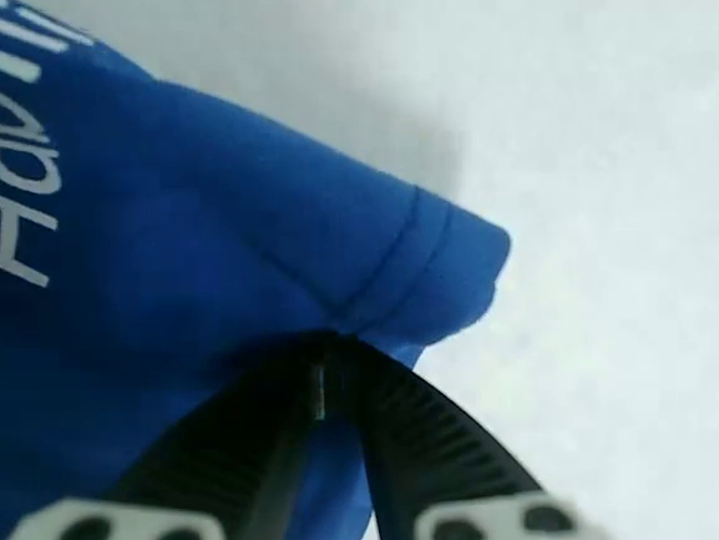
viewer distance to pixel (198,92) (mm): 108
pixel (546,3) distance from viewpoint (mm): 101
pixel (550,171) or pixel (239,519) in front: pixel (239,519)
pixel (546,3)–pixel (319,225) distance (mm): 59
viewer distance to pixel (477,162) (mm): 113
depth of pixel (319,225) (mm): 115
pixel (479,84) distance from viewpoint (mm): 107
